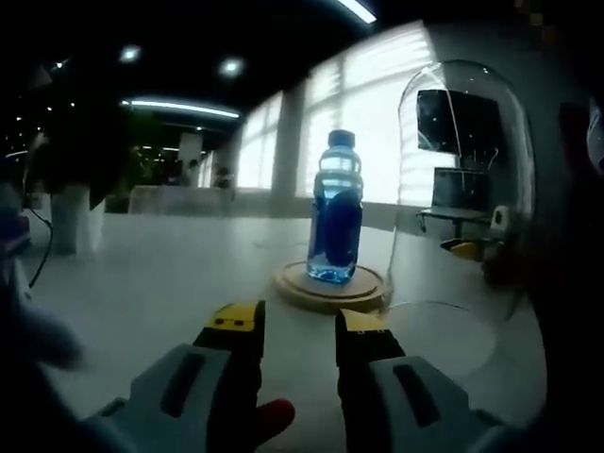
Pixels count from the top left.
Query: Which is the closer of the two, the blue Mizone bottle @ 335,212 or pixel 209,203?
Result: the blue Mizone bottle @ 335,212
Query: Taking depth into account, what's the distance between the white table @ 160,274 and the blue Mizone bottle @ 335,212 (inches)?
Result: 11.8 in
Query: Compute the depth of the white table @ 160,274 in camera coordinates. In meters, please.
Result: 0.260 m
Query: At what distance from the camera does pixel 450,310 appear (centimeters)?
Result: 20.8 cm
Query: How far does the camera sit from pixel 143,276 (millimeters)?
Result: 233 mm
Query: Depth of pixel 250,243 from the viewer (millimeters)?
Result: 584 mm
